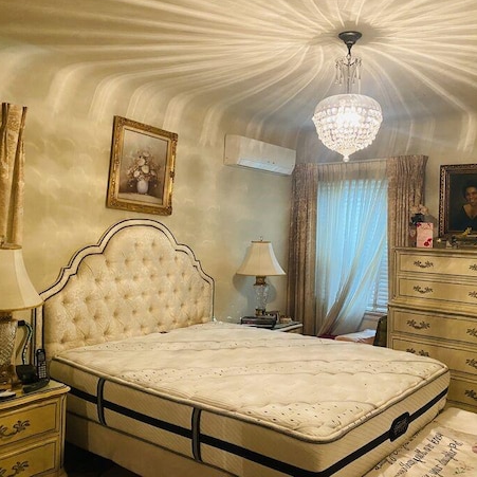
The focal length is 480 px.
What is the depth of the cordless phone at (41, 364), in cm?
282.5
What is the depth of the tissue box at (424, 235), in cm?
456.2
